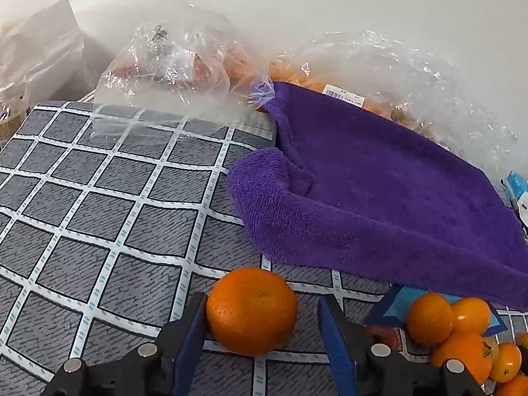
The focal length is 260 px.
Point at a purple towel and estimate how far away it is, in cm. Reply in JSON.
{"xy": [352, 193], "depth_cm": 20.4}
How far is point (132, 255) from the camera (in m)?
0.128
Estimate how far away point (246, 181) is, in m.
0.136
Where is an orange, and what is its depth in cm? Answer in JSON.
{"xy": [250, 305], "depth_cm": 9.9}
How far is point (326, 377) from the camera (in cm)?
11.1
